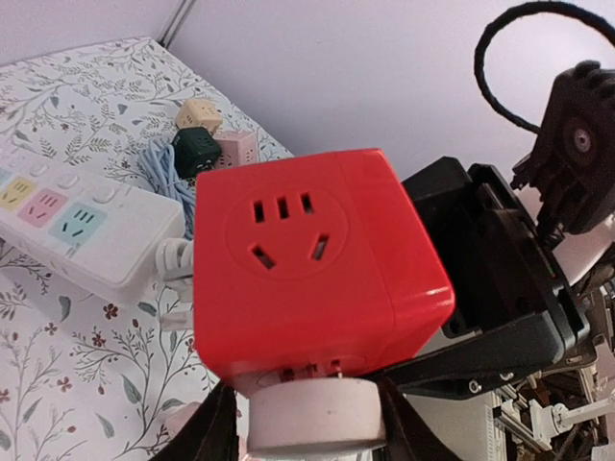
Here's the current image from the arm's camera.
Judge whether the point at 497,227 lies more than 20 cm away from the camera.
No.
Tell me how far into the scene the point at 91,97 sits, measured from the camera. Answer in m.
0.432 m.
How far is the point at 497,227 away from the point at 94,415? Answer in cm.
33.6 cm.
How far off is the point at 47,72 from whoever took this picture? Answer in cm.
38.8 cm.
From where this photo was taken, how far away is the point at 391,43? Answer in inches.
24.1 in.
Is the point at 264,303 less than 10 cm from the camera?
Yes.
